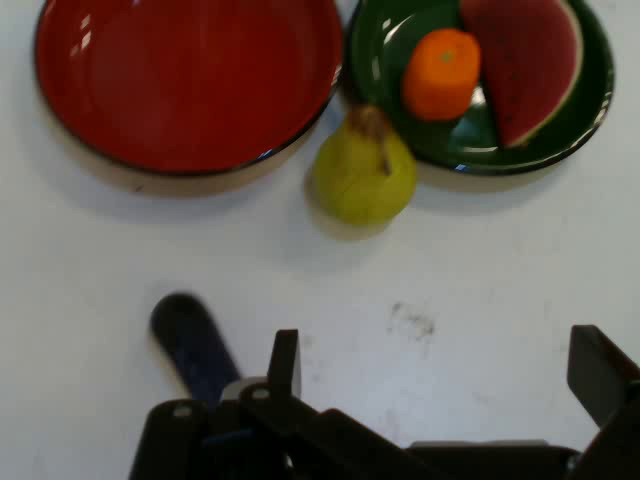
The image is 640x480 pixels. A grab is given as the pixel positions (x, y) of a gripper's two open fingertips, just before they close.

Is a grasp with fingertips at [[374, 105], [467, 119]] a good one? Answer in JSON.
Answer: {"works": false, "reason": "slips"}

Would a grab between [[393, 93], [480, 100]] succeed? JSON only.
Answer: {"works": true}

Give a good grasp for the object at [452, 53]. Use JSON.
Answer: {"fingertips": [[390, 78], [482, 83]]}

